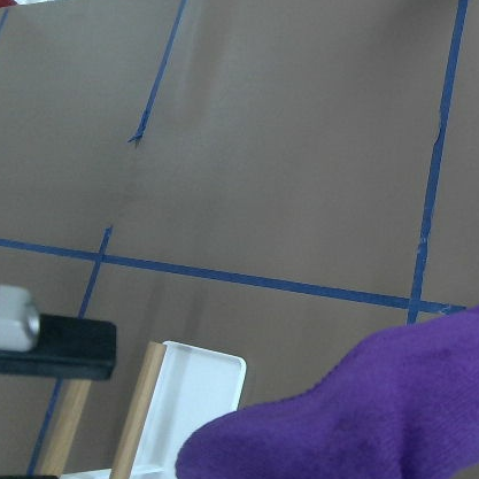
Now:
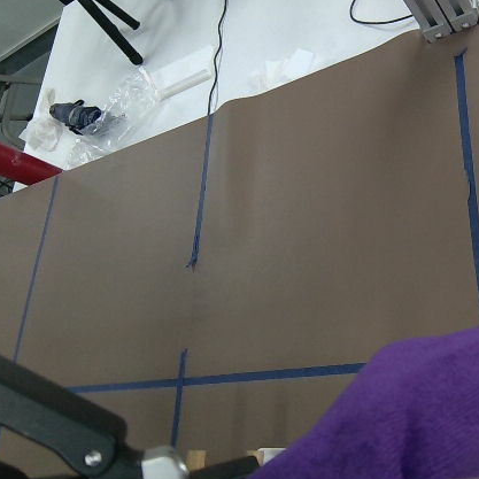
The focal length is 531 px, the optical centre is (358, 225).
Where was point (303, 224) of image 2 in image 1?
[261, 127]
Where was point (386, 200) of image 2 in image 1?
[352, 123]
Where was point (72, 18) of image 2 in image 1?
out of view
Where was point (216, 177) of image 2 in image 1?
[180, 53]
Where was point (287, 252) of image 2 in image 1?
[238, 151]
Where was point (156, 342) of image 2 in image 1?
[82, 212]
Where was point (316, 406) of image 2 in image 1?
[232, 312]
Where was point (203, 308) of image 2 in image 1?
[139, 188]
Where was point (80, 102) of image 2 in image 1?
out of view
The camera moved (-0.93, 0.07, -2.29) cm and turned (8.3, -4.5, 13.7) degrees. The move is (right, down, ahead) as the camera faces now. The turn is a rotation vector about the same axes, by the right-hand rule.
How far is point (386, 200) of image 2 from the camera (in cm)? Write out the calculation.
Same point in image 1: (352, 123)
Lens distortion: small
Corrected for the turn = (352, 123) rotated by (-8.3, 4.5, -13.7) degrees = (379, 200)
Disparity in x = 379 − 386 = -7 px, too small to triangulate
Depth ≈ 60.5 cm
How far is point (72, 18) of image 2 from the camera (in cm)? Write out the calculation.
Same point in image 1: out of view, so can't triangulate
Depth ≈ 148.5 cm
